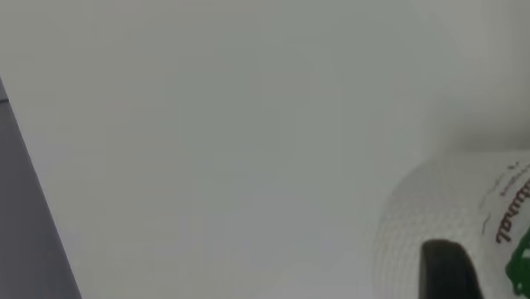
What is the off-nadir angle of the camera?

51°.

